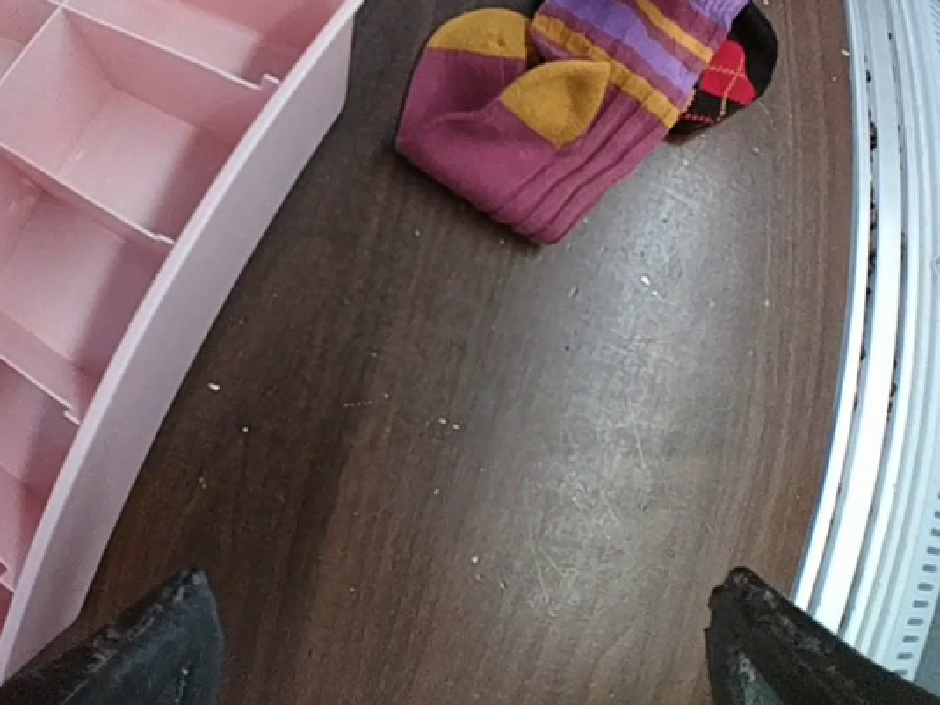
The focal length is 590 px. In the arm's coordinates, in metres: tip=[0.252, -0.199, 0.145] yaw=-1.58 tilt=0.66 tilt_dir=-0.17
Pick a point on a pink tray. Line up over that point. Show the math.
Pink tray: pixel (116, 41)
Going straight down, the gripper lands at: (423, 512)
Offset right in the picture ≈ -0.126 m
Offset up in the picture ≈ 0.170 m
Picture right, in the arm's axes = (cos(yaw), sin(yaw)) = (cos(-1.58), sin(-1.58)) = (-0.009, -1.000)
Picture up, in the arm's axes = (-sin(yaw), cos(yaw)) = (1.000, -0.009)
Move = offset right * picture right + offset up * picture up = -0.126 * (-0.009, -1.000) + 0.170 * (1.000, -0.009) = (0.171, 0.124) m
Goal = tip + move = (0.252, -0.199) + (0.171, 0.124) = (0.423, -0.075) m
Distance to move = sqrt(0.171^2 + 0.124^2) = 0.211 m
Lined up already (within 0.02 m)? 0.211 >= 0.02, so no
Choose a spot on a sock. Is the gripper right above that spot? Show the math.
Sock: pixel (615, 13)
Going straight down, the gripper lands at: (423, 512)
Offset right in the picture ≈ 0.087 m
Offset up in the picture ≈ 0.227 m
Picture right, in the arm's axes = (cos(yaw), sin(yaw)) = (cos(-1.58), sin(-1.58)) = (-0.009, -1.000)
Picture up, in the arm's axes = (-sin(yaw), cos(yaw)) = (1.000, -0.009)
Move = offset right * picture right + offset up * picture up = 0.087 * (-0.009, -1.000) + 0.227 * (1.000, -0.009) = (0.226, -0.089) m
Goal = tip + move = (0.252, -0.199) + (0.226, -0.089) = (0.478, -0.288) m
Distance to move = sqrt(0.226^2 + (-0.089)^2) = 0.243 m
Lined up (within 0.02 m)? 0.243 >= 0.02, so no
